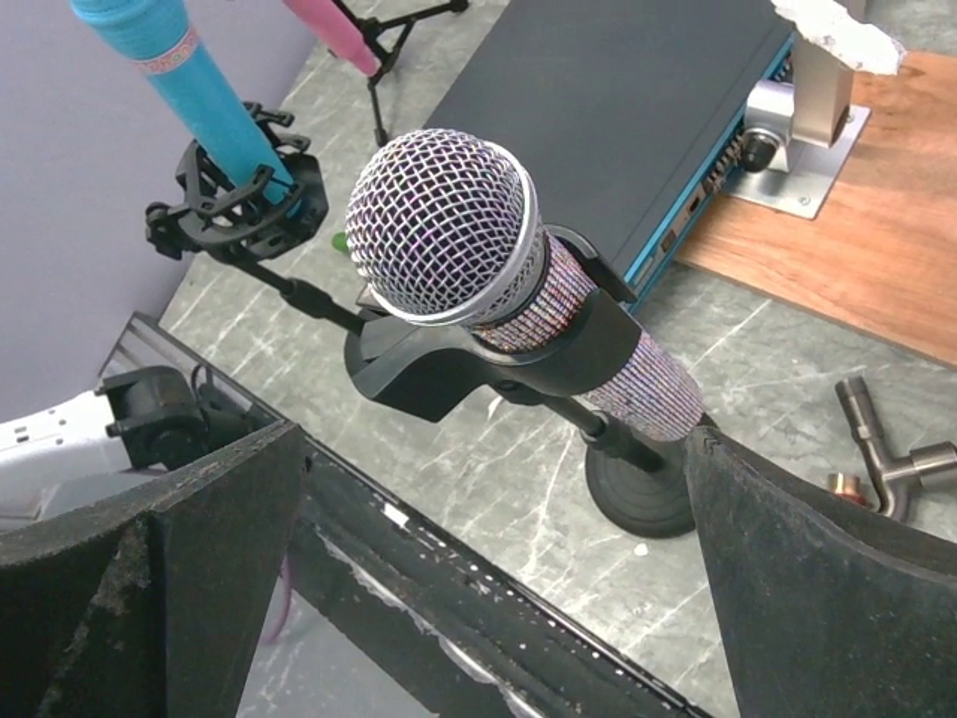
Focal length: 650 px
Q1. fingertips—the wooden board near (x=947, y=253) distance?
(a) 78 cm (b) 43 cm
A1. b

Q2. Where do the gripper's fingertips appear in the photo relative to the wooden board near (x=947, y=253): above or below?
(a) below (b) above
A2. a

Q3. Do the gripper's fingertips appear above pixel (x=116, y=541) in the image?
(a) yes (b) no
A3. a

